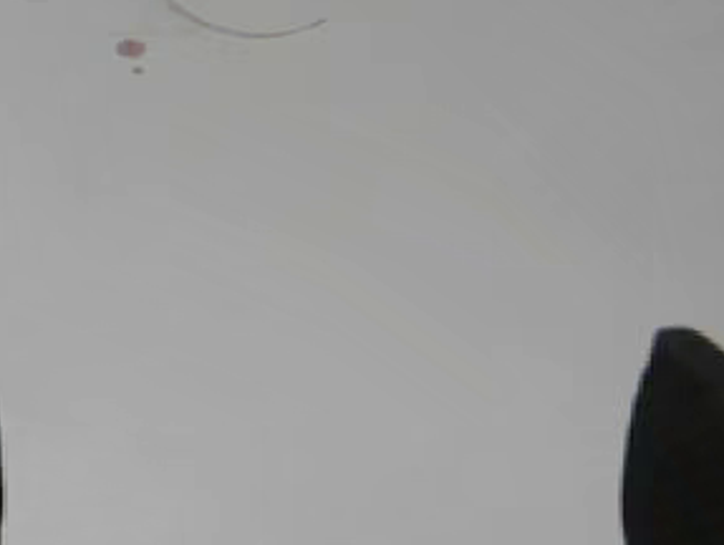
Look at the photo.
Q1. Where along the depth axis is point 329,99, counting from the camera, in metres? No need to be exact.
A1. Approximately 0.43 metres

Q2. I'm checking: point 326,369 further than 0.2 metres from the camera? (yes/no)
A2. Yes

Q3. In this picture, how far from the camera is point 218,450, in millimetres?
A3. Approximately 352 millimetres

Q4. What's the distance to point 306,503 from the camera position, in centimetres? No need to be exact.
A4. Approximately 35 centimetres

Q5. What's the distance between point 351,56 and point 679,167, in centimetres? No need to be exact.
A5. Approximately 12 centimetres

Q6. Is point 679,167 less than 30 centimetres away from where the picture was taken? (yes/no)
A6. No

